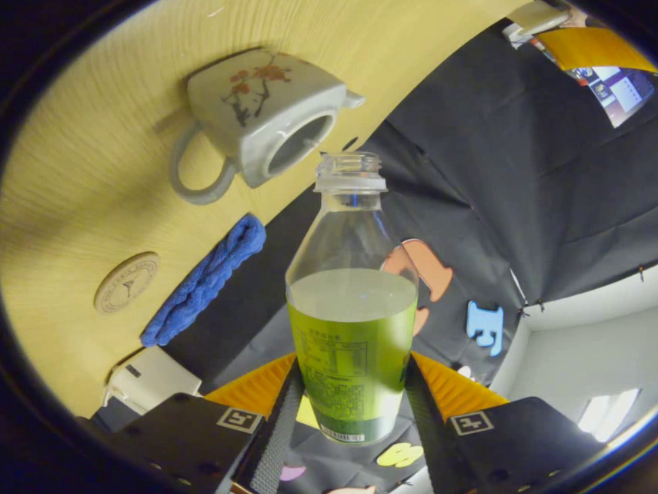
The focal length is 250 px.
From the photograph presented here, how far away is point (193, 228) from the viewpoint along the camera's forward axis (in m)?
0.28

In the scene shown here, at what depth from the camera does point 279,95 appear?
0.239 ft

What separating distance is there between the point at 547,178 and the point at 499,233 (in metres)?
0.39

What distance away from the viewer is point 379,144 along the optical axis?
0.86 meters

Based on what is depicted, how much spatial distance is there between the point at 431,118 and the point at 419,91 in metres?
0.12

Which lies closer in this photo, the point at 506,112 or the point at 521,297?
the point at 506,112

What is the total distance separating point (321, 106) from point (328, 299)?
0.09 metres

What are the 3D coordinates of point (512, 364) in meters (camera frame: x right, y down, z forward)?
(1.933, 1.462, 1.835)

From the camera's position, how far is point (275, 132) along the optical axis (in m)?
0.08

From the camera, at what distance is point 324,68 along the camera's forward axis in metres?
0.21

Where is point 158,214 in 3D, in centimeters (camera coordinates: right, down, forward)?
(-16.7, -3.5, 19.5)

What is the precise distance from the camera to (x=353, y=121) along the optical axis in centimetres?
45.8

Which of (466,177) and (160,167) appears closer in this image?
(160,167)

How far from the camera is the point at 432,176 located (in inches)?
35.07

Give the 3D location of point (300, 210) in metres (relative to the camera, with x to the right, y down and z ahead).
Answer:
(-0.083, -0.118, 0.706)

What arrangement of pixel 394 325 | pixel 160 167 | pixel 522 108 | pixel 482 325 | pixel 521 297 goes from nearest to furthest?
pixel 394 325
pixel 160 167
pixel 522 108
pixel 482 325
pixel 521 297

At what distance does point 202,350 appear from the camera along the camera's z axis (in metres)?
0.53

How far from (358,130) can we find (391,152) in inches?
14.67

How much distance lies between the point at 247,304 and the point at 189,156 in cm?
49.9

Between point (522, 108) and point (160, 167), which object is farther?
point (522, 108)

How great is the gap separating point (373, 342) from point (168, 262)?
289 mm

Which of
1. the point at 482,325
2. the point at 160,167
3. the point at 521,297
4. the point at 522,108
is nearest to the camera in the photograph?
the point at 160,167

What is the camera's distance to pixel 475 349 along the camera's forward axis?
0.94m
